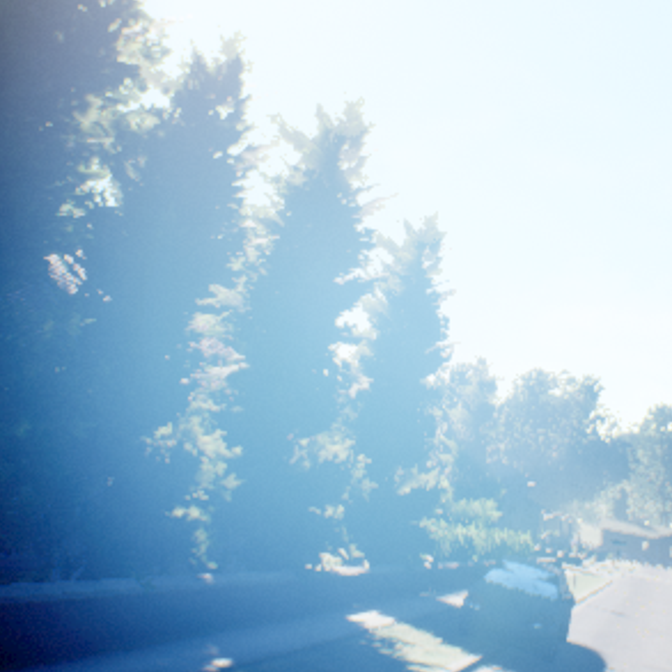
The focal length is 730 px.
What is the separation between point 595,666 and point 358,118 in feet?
42.1

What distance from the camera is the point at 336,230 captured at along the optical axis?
16.1 meters

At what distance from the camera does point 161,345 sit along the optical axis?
38.3 feet

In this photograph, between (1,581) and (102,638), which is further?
(1,581)

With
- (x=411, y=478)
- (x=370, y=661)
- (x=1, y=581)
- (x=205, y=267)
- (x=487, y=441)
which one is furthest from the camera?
(x=487, y=441)

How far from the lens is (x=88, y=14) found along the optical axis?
30.0 ft

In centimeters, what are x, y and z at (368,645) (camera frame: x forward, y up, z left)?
(1253, -499, -62)

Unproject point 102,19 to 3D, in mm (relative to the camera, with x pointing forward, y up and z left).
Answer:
(8553, 3643, 2617)

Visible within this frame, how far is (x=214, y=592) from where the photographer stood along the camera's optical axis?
11.8 metres

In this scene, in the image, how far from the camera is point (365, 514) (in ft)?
65.0

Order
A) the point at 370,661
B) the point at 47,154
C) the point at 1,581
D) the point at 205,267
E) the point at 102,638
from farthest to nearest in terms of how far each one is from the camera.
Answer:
1. the point at 1,581
2. the point at 205,267
3. the point at 370,661
4. the point at 102,638
5. the point at 47,154

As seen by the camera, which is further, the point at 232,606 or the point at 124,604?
the point at 232,606

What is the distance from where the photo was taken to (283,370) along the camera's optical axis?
15.8m

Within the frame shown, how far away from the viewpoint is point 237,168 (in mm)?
12858

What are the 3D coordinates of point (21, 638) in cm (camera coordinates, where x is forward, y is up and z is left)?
(866, -314, 322)

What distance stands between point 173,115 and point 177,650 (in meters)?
7.50

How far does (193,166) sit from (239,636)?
716 centimetres

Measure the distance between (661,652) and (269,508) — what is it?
11.0m

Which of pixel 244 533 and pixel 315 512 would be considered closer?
pixel 244 533

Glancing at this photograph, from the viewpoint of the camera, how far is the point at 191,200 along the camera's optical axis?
1221 centimetres

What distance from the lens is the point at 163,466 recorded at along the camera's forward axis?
11.3m

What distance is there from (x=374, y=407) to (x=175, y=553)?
10.4 meters

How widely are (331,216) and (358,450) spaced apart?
783 cm
